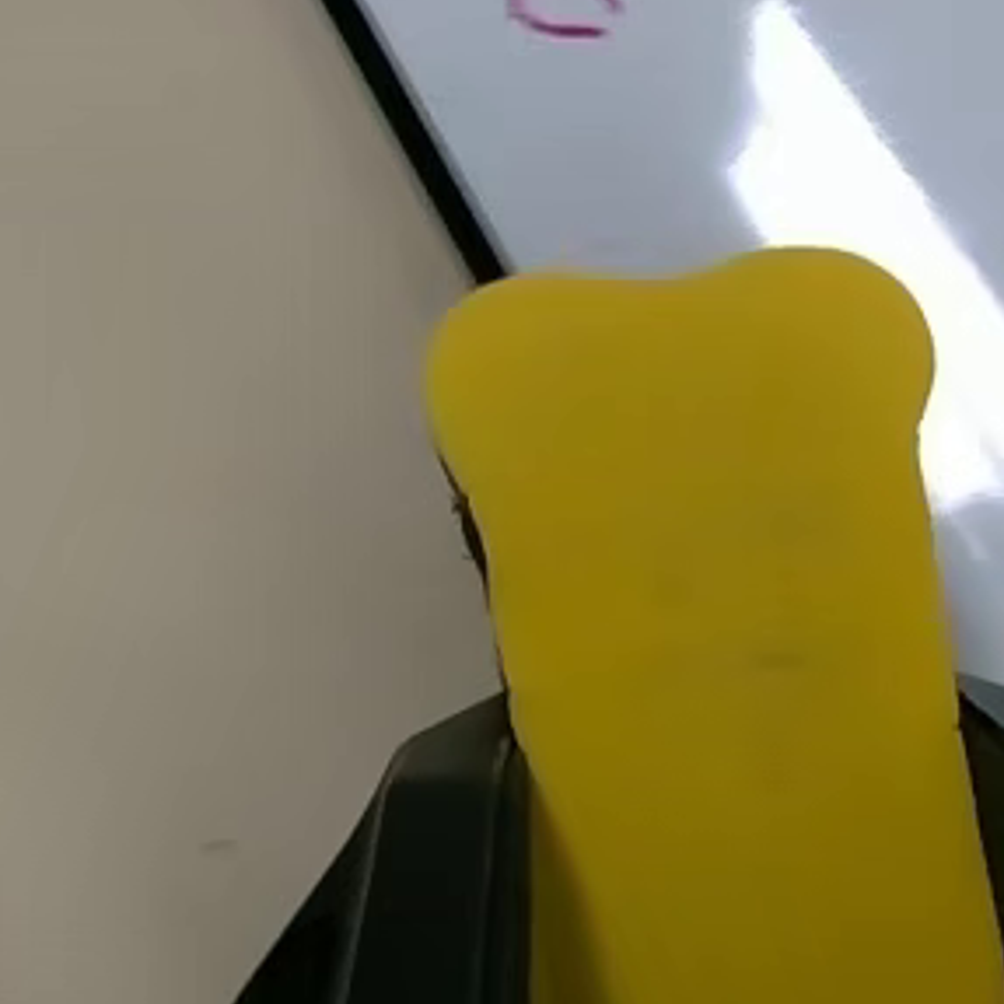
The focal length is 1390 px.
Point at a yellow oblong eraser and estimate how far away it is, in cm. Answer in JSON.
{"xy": [680, 456], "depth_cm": 9.2}
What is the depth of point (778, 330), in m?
0.09
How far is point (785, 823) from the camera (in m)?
0.08
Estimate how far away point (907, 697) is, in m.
0.09
